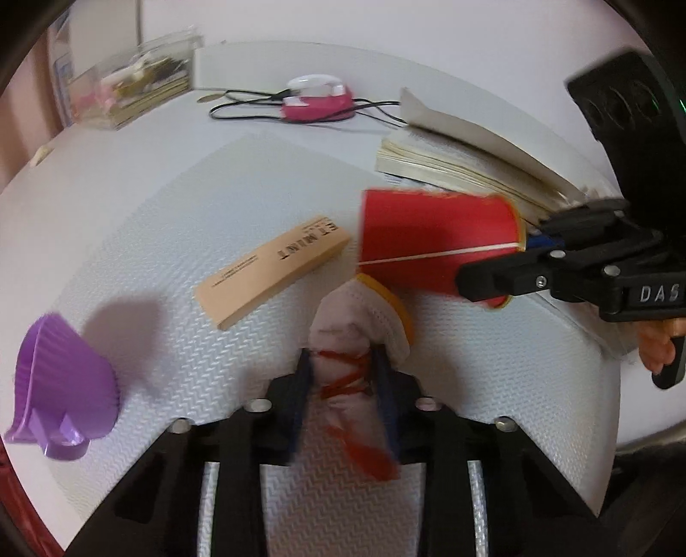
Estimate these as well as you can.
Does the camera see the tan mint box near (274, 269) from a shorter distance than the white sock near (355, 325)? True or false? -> false
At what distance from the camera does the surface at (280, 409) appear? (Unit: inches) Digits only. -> 3.1
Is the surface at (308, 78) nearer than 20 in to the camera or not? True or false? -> true
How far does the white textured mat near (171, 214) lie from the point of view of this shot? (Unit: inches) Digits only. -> 6.6
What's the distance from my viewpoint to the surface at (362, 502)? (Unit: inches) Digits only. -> 3.7
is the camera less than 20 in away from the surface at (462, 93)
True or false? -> true
